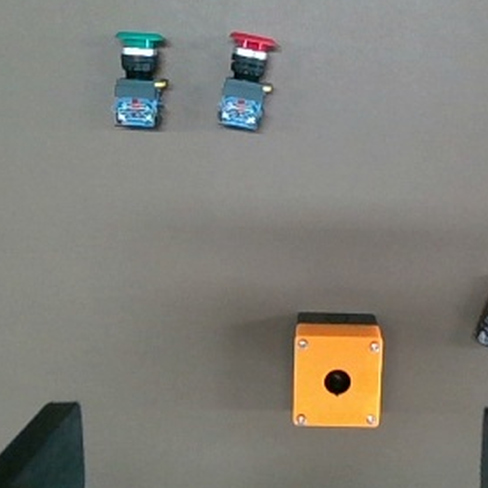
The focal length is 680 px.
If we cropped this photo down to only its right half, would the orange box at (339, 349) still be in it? yes
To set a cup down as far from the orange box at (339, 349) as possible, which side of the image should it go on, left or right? left
